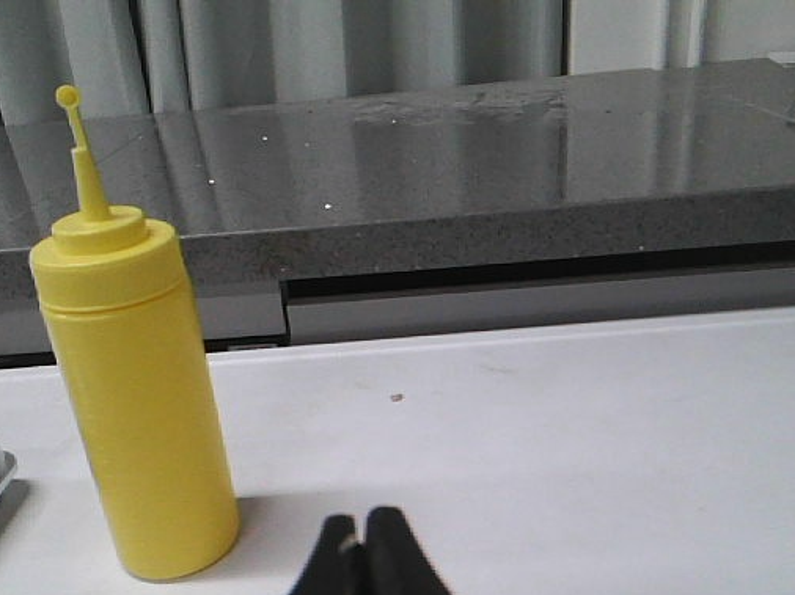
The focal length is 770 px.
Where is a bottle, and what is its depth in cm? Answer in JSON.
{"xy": [118, 306], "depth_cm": 30.8}
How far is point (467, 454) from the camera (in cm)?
44.2
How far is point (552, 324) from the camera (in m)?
0.590
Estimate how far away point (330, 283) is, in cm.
58.8
